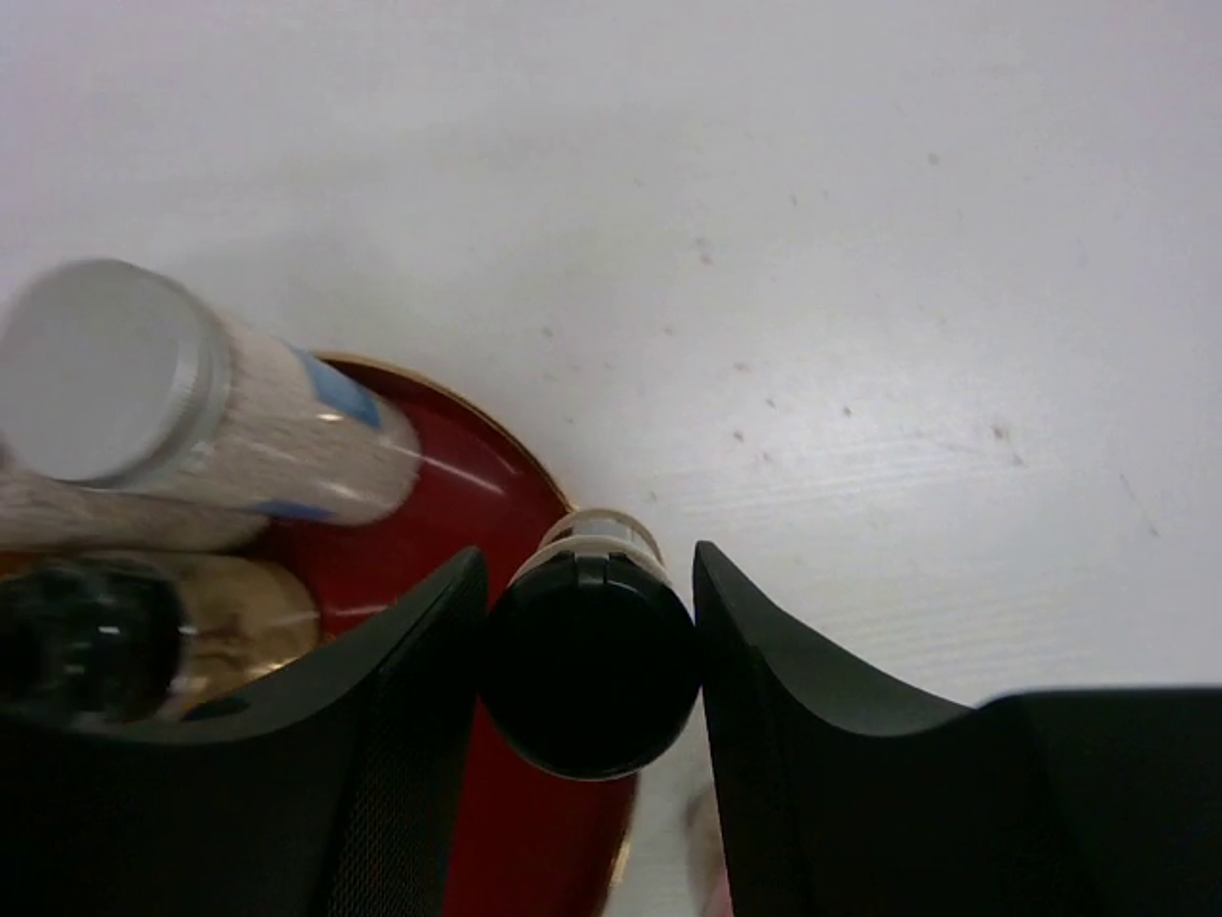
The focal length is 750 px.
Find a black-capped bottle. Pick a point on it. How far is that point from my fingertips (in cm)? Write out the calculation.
Where the fingertips would meet: pixel (589, 562), depth ≈ 14.9 cm
Black-capped bottle: pixel (587, 667), depth ≈ 13.0 cm
Forward = object depth - fingertip depth = 13.0 - 14.9 = -1.9 cm
Right of the fingertips ≈ 0.0 cm
Down from the fingertips ≈ 1.6 cm
Distance = sqrt(forward^2 + right^2 + down^2) = sqrt((-1.9)^2 + 0.0^2 + 1.6^2) = 2.5 cm
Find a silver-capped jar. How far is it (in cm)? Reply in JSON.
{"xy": [210, 428], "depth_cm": 19.4}
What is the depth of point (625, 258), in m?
0.33
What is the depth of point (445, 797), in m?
0.11
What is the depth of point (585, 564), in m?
0.14
